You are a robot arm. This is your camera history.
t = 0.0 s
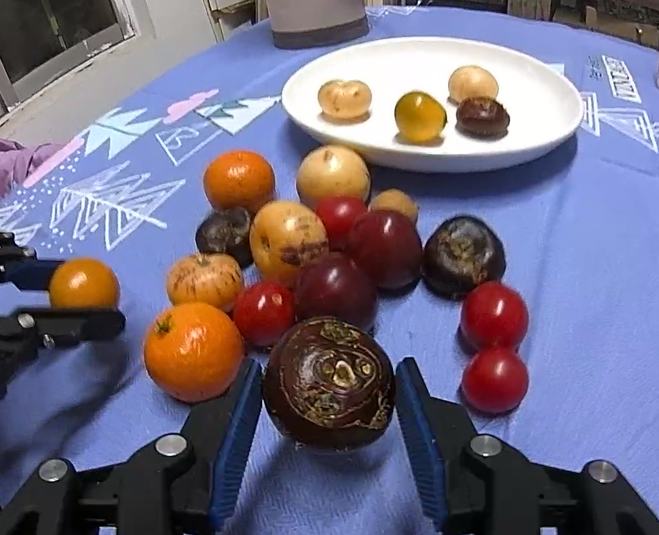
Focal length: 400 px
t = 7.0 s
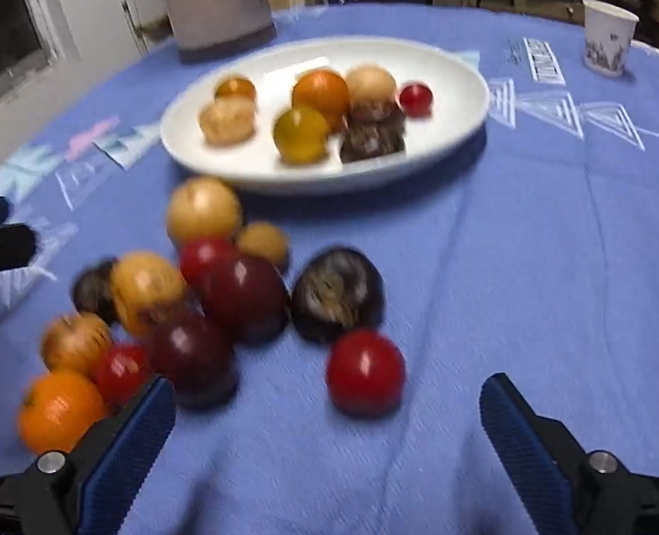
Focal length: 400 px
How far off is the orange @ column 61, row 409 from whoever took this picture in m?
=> 0.132 m
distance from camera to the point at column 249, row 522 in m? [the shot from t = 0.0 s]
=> 0.134 m
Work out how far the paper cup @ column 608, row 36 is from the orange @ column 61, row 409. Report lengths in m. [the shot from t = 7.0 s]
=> 0.571 m
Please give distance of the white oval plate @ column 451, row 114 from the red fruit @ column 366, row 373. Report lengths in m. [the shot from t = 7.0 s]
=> 0.226 m
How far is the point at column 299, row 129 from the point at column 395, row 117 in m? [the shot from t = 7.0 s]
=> 0.068 m
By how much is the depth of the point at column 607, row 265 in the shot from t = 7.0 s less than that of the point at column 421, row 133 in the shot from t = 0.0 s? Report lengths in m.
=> 0.086 m
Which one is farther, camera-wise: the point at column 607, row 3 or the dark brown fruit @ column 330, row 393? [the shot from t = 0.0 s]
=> the point at column 607, row 3
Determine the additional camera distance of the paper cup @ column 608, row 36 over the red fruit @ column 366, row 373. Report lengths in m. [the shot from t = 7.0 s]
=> 0.179 m
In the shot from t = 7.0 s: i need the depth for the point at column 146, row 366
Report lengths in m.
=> 0.158 m
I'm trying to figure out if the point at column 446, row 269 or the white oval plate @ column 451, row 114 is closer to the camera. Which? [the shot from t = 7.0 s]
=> the point at column 446, row 269
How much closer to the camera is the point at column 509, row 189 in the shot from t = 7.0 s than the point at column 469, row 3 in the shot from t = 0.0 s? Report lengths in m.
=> 0.941 m
